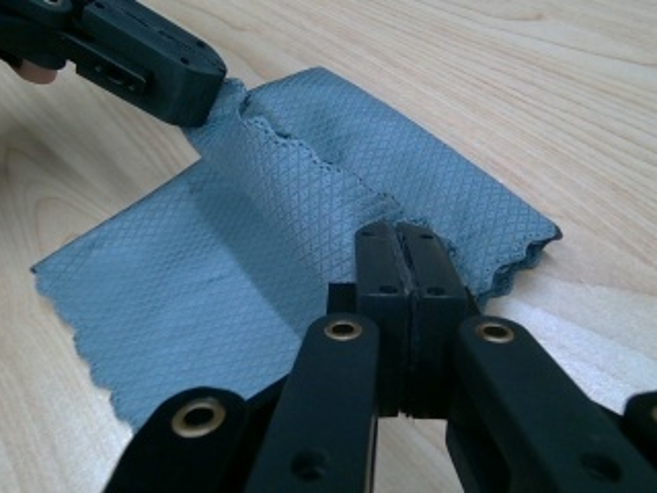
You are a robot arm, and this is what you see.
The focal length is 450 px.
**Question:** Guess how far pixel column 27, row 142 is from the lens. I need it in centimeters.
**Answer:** 22.2

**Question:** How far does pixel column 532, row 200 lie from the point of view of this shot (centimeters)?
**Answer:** 15.3

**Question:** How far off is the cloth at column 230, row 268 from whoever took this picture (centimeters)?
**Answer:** 16.0

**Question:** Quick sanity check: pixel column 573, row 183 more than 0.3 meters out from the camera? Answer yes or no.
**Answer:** no

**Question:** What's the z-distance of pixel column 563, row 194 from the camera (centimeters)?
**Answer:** 15.2

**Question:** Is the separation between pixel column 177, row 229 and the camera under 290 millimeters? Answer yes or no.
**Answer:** yes

